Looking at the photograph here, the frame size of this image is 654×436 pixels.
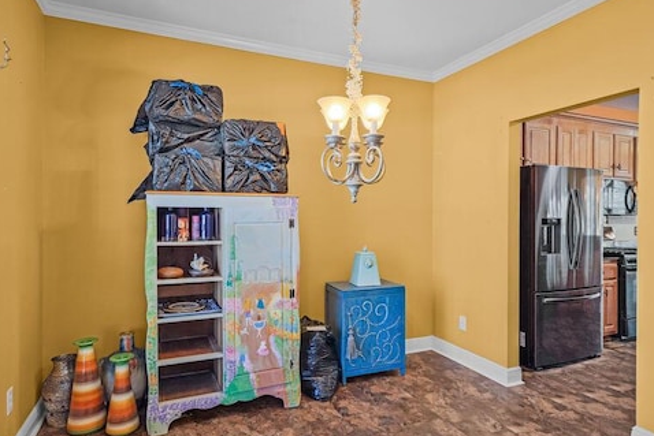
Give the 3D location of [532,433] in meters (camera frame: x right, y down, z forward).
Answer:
(1.30, 1.36, 2.69)

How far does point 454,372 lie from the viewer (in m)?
3.72

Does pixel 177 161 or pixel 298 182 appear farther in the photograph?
pixel 298 182

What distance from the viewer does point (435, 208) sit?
434cm

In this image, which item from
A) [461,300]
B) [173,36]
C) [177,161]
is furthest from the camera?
[461,300]

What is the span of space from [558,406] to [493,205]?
158 centimetres

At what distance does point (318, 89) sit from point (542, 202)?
2229mm

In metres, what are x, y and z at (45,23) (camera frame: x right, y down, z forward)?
(-1.94, -1.34, 3.04)

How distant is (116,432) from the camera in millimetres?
2705

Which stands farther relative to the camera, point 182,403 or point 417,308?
point 417,308

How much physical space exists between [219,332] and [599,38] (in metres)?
3.17

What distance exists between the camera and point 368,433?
2.72m

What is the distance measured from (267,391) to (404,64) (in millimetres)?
3069

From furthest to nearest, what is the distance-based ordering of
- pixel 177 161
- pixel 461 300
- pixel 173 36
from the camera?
pixel 461 300, pixel 173 36, pixel 177 161

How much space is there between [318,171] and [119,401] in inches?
89.3

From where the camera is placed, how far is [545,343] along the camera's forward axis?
3761mm

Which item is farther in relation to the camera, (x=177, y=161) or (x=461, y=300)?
(x=461, y=300)

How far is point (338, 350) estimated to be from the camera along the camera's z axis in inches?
138

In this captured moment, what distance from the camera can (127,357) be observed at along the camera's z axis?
9.35ft

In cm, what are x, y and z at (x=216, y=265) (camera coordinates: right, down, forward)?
(-79, 34, 317)

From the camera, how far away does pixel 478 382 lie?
3.51 m

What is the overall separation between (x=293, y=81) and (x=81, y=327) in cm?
252

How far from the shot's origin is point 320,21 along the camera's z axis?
316cm
